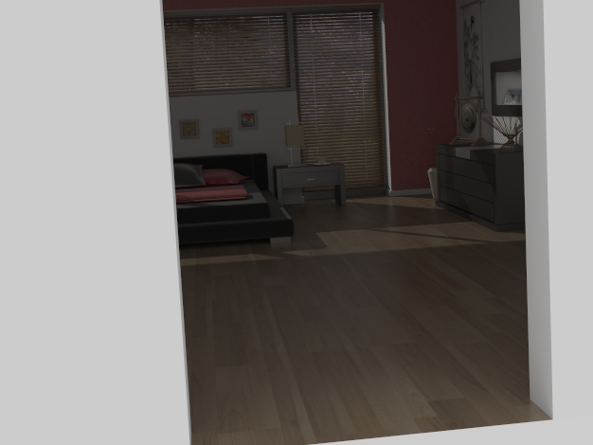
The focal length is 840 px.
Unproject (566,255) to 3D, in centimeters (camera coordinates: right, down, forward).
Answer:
(89, 11, 275)

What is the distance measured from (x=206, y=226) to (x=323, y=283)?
1.68 m

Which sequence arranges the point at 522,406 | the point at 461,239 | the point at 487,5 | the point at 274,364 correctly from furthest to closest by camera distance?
1. the point at 487,5
2. the point at 461,239
3. the point at 274,364
4. the point at 522,406

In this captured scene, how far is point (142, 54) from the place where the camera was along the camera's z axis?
251cm

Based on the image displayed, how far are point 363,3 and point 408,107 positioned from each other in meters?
1.22

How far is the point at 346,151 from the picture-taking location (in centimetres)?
929

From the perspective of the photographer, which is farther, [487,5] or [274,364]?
[487,5]

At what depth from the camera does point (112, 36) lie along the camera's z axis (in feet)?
8.19

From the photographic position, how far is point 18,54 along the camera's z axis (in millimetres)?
2473

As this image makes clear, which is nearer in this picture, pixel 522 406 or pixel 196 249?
pixel 522 406

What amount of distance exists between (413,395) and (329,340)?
32.1 inches

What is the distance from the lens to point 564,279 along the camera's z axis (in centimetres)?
276

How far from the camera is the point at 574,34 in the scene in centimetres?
265

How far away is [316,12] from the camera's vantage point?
903 cm

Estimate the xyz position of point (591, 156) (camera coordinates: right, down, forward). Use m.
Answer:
(0.96, -0.21, 2.71)

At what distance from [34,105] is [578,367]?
193cm

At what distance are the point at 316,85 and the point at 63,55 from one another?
6.77m

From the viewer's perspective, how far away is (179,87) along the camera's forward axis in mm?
8986

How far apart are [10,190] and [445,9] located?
727 centimetres

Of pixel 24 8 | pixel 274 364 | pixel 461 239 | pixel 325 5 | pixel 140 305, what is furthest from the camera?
pixel 325 5

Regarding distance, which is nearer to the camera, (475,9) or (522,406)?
(522,406)

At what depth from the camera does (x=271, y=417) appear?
9.82 feet

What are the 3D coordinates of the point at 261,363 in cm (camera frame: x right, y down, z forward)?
(-15, 60, 361)
